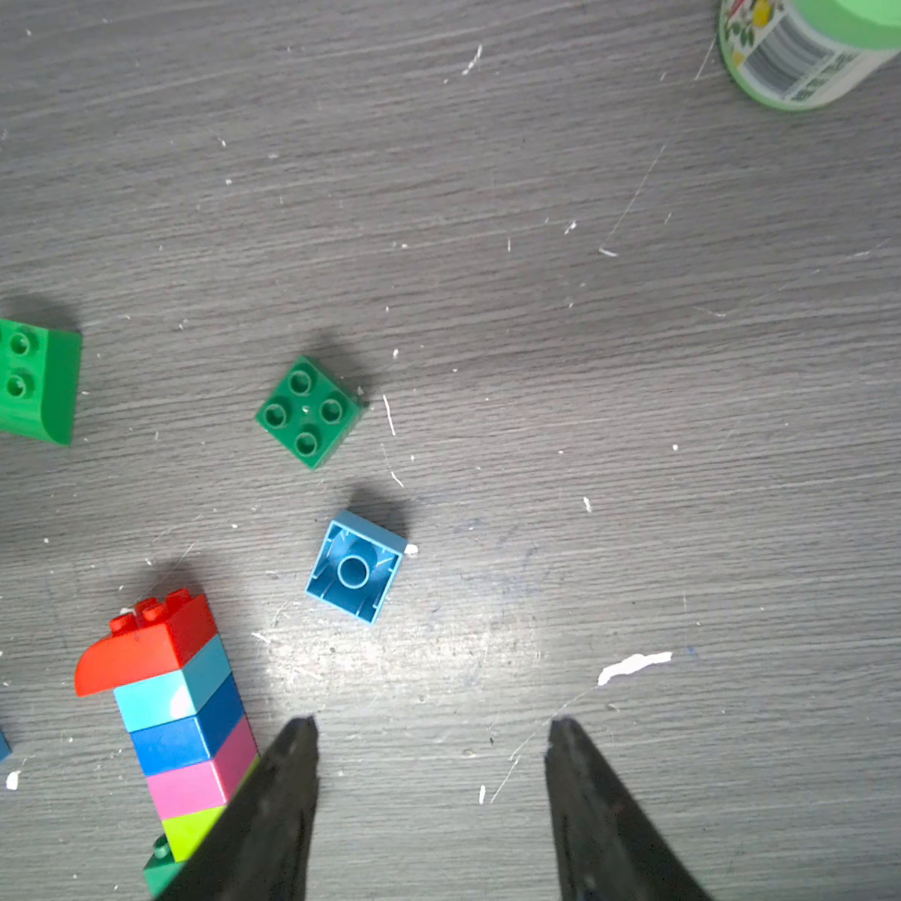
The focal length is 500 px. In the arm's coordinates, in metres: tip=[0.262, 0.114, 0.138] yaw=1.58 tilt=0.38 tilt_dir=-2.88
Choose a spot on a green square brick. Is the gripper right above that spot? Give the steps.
Green square brick: pixel (311, 411)
Where the gripper would land: (474, 546)
Gap right in the image ≈ -0.066 m
Gap up in the image ≈ 0.055 m
Image right, in the arm's axes = (cos(yaw), sin(yaw)) = (cos(1.58), sin(1.58)) = (-0.009, 1.000)
Image up, in the arm's axes = (-sin(yaw), cos(yaw)) = (-1.000, -0.009)
Move = gap right × image right + gap up × image up = -0.066 × (-0.009, 1.000) + 0.055 × (-1.000, -0.009) = (-0.054, -0.066) m
New position = tip + move = (0.262, 0.114) + (-0.054, -0.066) = (0.208, 0.048) m
Distance to move = √((-0.054)² + (-0.066)²) = 0.085 m
Lined up (within 0.02 m)? 0.085 ≥ 0.02, so no
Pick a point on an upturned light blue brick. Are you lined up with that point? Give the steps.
Upturned light blue brick: pixel (354, 567)
Where the gripper would land: (474, 546)
Gap right in the image ≈ -0.049 m
Gap up in the image ≈ -0.006 m
Image right, in the arm's axes = (cos(yaw), sin(yaw)) = (cos(1.58), sin(1.58)) = (-0.009, 1.000)
Image up, in the arm's axes = (-sin(yaw), cos(yaw)) = (-1.000, -0.009)
Move = gap right × image right + gap up × image up = -0.049 × (-0.009, 1.000) + (-0.006) × (-1.000, -0.009) = (0.006, -0.049) m
New position = tip + move = (0.262, 0.114) + (0.006, -0.049) = (0.268, 0.065) m
Distance to move = √(0.006² + (-0.049)²) = 0.049 m
Lined up (within 0.02 m)? 0.049 ≥ 0.02, so no
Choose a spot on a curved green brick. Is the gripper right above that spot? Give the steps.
Curved green brick: pixel (21, 381)
Where the gripper would land: (474, 546)
Gap right in the image ≈ -0.183 m
Gap up in the image ≈ 0.065 m
Image right, in the arm's axes = (cos(yaw), sin(yaw)) = (cos(1.58), sin(1.58)) = (-0.009, 1.000)
Image up, in the arm's axes = (-sin(yaw), cos(yaw)) = (-1.000, -0.009)
Move = gap right × image right + gap up × image up = -0.183 × (-0.009, 1.000) + 0.065 × (-1.000, -0.009) = (-0.063, -0.184) m
New position = tip + move = (0.262, 0.114) + (-0.063, -0.184) = (0.199, -0.070) m
Distance to move = √((-0.063)² + (-0.184)²) = 0.194 m
Lined up (within 0.02 m)? 0.194 ≥ 0.02, so no
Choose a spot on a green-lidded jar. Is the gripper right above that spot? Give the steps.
Green-lidded jar: pixel (823, 47)
Where the gripper would land: (474, 546)
Gap right in the image ≈ 0.111 m
Gap up in the image ≈ 0.166 m
Image right, in the arm's axes = (cos(yaw), sin(yaw)) = (cos(1.58), sin(1.58)) = (-0.009, 1.000)
Image up, in the arm's axes = (-sin(yaw), cos(yaw)) = (-1.000, -0.009)
Move = gap right × image right + gap up × image up = 0.111 × (-0.009, 1.000) + 0.166 × (-1.000, -0.009) = (-0.167, 0.110) m
New position = tip + move = (0.262, 0.114) + (-0.167, 0.110) = (0.095, 0.224) m
Distance to move = √((-0.167)² + 0.110²) = 0.200 m
Lined up (within 0.02 m)? 0.200 ≥ 0.02, so no
